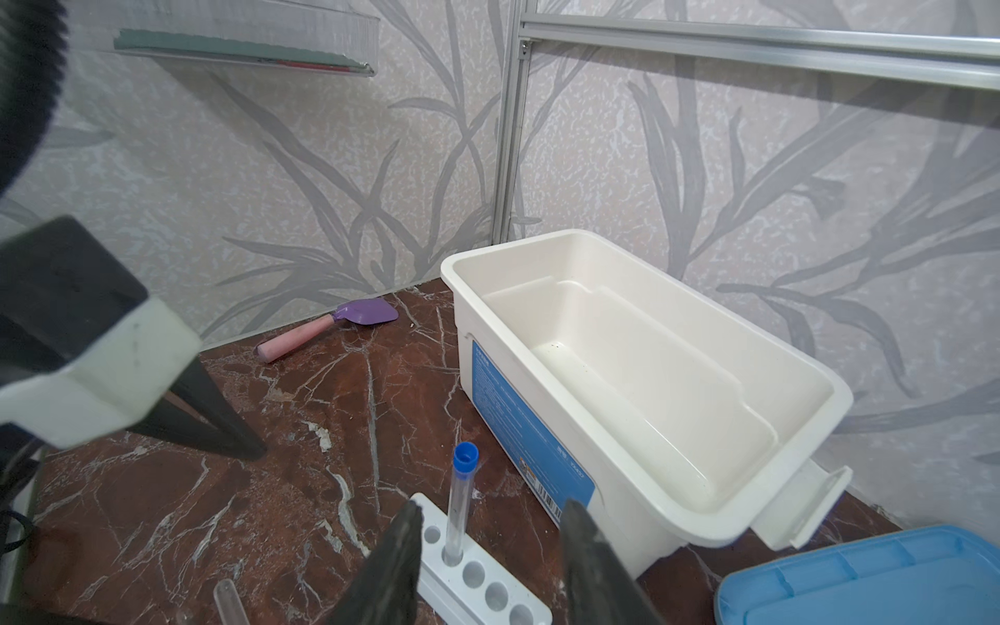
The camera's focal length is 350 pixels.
[request] In this picture, how far from the camera is the rack at (475, 578)? [cm] Number only.
[reply] 27.7
[request] Across and up/down, how far is the rack at (475, 578) from where the TCP is pointing? [cm]
[reply] 0.7 left, 21.1 down
